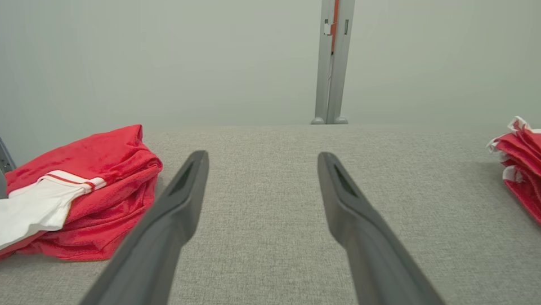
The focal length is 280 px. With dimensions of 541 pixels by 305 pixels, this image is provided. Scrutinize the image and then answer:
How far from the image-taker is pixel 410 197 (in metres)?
0.292

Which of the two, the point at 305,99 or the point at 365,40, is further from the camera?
the point at 305,99

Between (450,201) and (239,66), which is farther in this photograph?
(239,66)

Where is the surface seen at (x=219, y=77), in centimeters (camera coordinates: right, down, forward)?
(-13.5, -20.0, 72.3)

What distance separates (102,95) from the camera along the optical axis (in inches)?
28.59

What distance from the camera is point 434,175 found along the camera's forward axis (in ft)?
1.065

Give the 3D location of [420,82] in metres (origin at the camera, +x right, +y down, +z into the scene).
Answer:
(0.405, -0.190, 0.754)

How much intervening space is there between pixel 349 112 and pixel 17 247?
751mm

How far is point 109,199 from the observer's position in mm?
250

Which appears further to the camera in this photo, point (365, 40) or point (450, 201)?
point (365, 40)

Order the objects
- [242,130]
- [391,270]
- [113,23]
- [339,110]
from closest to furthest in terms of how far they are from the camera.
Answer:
[391,270]
[242,130]
[113,23]
[339,110]

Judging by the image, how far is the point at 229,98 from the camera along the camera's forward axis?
0.754 meters

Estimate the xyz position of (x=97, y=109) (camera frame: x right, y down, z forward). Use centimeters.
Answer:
(-49.0, -12.3, 74.5)

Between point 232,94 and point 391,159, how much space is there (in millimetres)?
498

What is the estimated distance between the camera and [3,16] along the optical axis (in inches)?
23.84

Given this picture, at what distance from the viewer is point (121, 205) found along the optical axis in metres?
0.255

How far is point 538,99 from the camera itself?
797 millimetres

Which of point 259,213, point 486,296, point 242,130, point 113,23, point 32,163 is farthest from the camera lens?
point 113,23

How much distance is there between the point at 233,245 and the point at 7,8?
82.8cm

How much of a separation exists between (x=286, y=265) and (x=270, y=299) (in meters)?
0.030

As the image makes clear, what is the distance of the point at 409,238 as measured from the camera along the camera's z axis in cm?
24.9

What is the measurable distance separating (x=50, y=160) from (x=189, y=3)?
19.47 inches

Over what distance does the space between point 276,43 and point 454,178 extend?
51.5cm
